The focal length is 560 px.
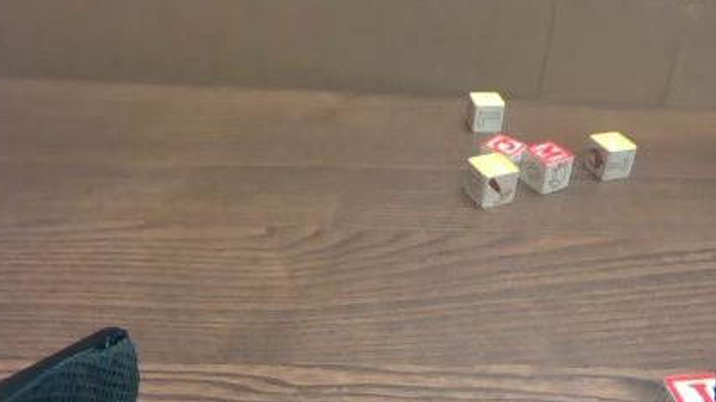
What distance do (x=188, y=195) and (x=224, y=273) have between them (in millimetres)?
103

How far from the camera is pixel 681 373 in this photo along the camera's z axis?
0.295 metres

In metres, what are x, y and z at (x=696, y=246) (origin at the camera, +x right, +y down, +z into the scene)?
(0.251, 0.034, 0.387)

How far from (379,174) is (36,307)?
254 mm

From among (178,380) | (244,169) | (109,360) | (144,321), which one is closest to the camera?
(109,360)

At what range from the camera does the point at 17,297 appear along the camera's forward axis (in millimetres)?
354

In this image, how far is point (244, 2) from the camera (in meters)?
0.587

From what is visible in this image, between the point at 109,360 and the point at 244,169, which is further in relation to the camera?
the point at 244,169

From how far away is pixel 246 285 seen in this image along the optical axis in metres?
0.360

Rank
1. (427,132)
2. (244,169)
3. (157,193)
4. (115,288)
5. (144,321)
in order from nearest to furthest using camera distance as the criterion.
(144,321)
(115,288)
(157,193)
(244,169)
(427,132)

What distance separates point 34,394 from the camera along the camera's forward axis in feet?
0.250

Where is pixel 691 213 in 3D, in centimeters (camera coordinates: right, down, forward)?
(27.0, 1.1, 42.3)

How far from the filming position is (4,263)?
380 millimetres

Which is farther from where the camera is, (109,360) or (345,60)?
(345,60)

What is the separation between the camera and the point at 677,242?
15.42 inches

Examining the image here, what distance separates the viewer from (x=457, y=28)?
57.4cm

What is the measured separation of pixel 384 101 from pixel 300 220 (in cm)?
23.0

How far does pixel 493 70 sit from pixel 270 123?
250 millimetres

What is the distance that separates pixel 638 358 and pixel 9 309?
0.363m

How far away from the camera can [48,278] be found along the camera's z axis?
0.367 m

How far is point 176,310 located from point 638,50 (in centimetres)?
52.1

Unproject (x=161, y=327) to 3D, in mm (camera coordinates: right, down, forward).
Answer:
(-110, 71, 331)

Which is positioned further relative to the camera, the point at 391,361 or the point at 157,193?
the point at 157,193
